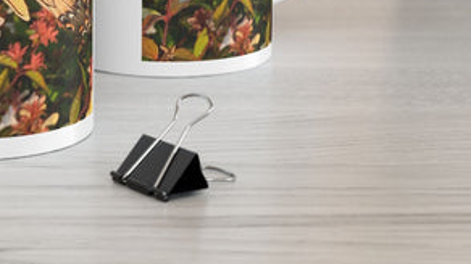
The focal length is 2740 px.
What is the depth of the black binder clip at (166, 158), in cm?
97.4
